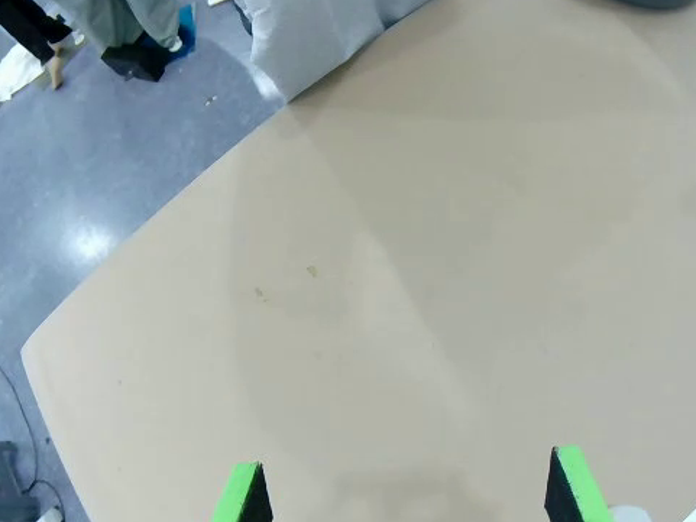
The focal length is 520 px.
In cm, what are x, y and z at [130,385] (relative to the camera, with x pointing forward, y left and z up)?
(52.0, 23.4, -13.1)

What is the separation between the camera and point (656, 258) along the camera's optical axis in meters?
0.42

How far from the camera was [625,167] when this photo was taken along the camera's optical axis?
454 mm

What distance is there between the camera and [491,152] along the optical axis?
1.623 feet

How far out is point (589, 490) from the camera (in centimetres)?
9.9

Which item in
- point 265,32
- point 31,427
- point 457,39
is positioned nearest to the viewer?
point 265,32

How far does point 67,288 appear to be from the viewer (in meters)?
1.68

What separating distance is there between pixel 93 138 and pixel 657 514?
211.8 centimetres

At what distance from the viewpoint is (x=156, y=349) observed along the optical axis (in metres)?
0.52

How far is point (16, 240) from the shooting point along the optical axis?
1.83 meters

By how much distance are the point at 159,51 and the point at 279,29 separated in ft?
5.60

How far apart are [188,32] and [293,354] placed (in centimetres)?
186.4

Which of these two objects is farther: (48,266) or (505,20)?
(48,266)

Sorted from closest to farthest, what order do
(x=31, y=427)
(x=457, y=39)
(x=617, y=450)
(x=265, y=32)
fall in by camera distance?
(x=617, y=450)
(x=265, y=32)
(x=457, y=39)
(x=31, y=427)

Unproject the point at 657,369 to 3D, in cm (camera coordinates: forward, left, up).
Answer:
(39.1, -26.8, -9.0)

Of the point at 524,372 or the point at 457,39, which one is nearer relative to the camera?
the point at 524,372

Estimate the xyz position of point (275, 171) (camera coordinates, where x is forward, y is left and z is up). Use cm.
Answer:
(55.3, 7.7, 9.7)

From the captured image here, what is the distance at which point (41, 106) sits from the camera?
2067mm

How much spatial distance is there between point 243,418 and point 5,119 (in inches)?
96.43

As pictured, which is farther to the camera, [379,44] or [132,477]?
[379,44]

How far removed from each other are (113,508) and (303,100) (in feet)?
1.64

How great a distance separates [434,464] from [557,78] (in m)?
0.41

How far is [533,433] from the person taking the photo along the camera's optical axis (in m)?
0.41
